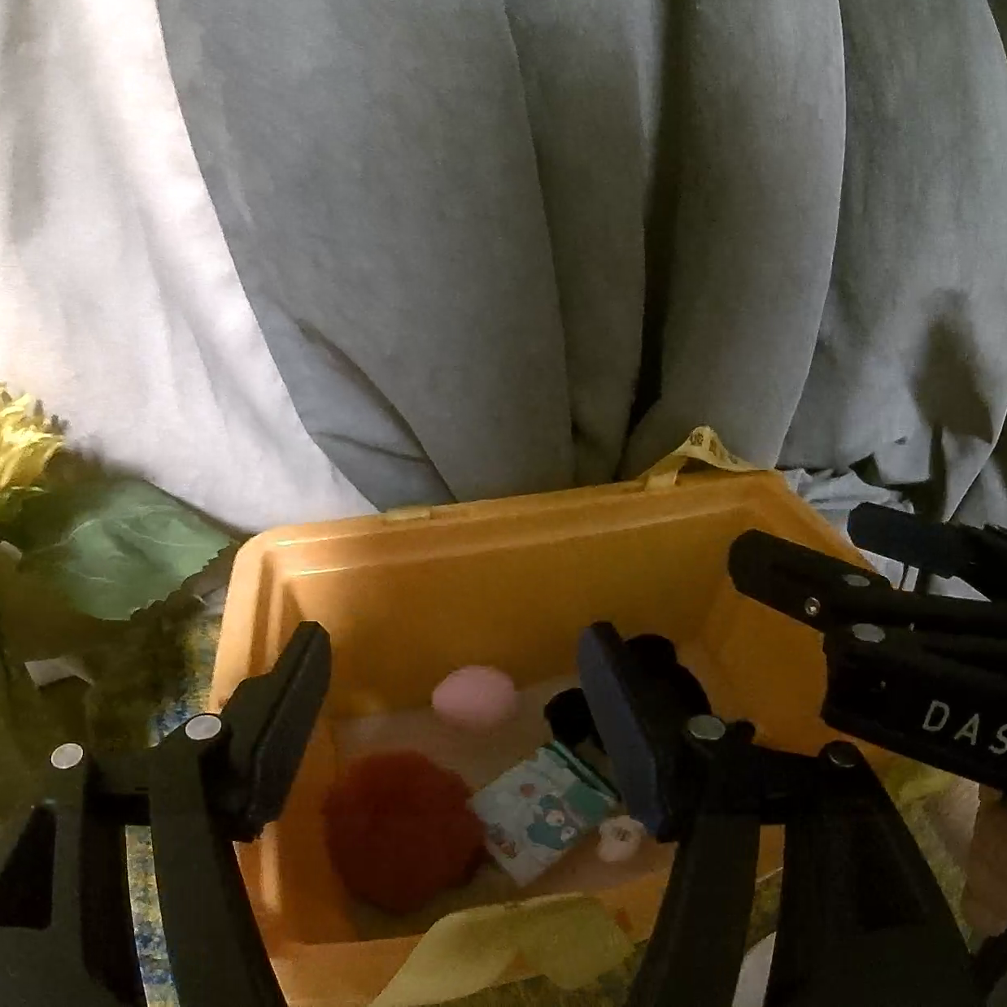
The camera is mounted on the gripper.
<question>Can I get the width of the pink egg-shaped sponge?</question>
<answer>4.7 centimetres</answer>
<question>Which is the closer of the two, the red pom-pom or the pink egg-shaped sponge?</question>
<answer>The red pom-pom</answer>
